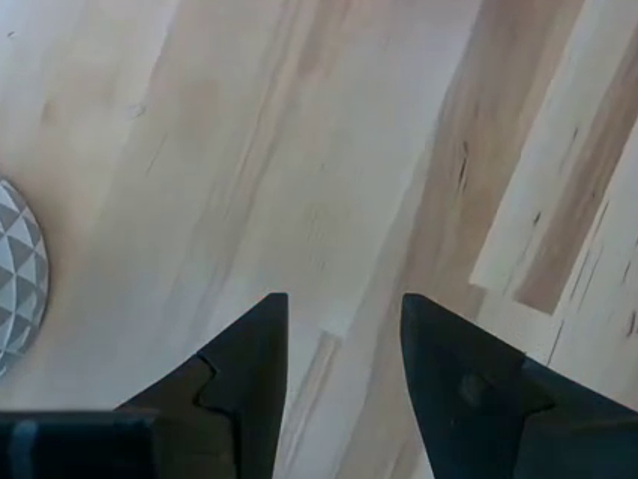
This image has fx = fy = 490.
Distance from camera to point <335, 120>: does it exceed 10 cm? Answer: yes
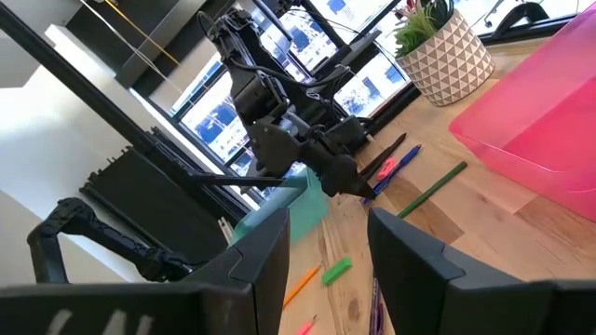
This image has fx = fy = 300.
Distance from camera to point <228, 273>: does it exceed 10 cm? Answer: no
